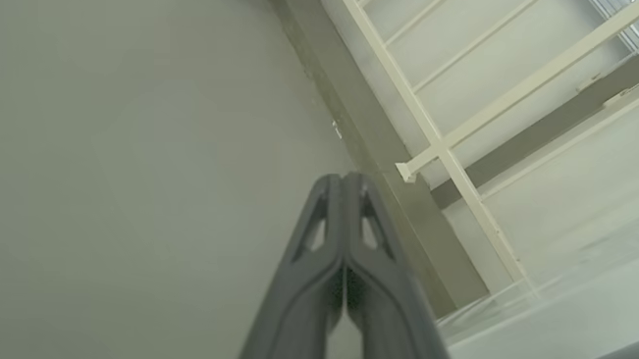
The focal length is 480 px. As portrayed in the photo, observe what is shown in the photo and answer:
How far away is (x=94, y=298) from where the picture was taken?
745 millimetres

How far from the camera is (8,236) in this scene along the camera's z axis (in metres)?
0.687

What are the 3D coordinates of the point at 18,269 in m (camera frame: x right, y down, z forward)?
(-0.411, 0.123, 0.677)

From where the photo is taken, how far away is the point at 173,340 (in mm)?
817

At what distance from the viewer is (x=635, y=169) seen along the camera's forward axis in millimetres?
1119

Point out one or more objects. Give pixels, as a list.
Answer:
- white railing [501,59]

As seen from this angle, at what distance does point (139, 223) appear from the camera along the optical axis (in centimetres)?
88.1

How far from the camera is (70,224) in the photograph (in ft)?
2.534

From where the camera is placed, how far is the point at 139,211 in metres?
0.894

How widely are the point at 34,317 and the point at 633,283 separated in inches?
28.10

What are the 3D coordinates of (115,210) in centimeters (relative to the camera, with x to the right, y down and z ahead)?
(-35.3, 5.4, 85.4)

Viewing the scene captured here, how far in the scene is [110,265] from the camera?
2.604 feet
